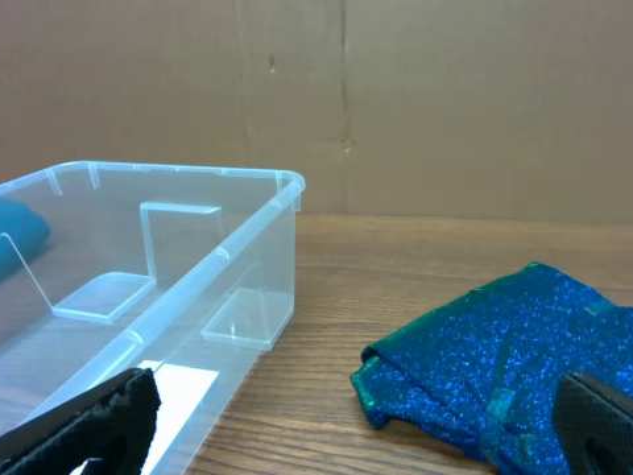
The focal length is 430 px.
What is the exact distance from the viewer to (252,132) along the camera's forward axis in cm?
64.1

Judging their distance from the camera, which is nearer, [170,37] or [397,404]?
[397,404]

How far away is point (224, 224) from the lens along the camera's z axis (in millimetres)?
436

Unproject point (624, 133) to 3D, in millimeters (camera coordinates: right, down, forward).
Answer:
(405, -136, 523)

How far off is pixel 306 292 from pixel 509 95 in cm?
36.8

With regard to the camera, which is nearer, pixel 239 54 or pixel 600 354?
pixel 600 354

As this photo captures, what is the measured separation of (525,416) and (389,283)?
0.23 meters

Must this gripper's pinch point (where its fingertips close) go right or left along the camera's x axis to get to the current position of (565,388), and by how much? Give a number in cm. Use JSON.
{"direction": "right", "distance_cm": 4.5}

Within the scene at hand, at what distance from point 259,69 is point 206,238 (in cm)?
28.2

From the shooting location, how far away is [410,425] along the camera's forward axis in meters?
0.30

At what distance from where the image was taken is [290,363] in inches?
14.58

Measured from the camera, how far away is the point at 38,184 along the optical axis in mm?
446

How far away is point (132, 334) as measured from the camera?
8.23 inches

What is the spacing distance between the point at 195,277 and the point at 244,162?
17.35 inches

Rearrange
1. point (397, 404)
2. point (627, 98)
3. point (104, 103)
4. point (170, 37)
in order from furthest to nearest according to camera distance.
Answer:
point (104, 103)
point (170, 37)
point (627, 98)
point (397, 404)

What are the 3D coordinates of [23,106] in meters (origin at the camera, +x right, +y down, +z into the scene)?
(-0.457, -0.206, 0.708)

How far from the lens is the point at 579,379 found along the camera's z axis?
81mm

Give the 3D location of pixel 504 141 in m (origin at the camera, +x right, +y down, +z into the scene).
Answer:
(0.258, -0.131, 0.563)

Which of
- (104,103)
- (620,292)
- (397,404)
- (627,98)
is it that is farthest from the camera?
(104,103)

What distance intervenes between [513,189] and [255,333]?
42.7 centimetres

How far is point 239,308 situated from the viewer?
0.32 m

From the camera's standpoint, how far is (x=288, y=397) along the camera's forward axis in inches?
13.22

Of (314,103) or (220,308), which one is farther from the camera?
(314,103)

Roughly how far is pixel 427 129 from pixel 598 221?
0.904 feet

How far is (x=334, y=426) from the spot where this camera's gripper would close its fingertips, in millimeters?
236

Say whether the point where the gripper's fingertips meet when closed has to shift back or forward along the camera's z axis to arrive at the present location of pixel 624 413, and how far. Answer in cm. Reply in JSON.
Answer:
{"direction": "back", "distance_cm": 2.8}

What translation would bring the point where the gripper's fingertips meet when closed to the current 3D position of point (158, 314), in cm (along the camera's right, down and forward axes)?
(-8.6, 0.4, 12.6)
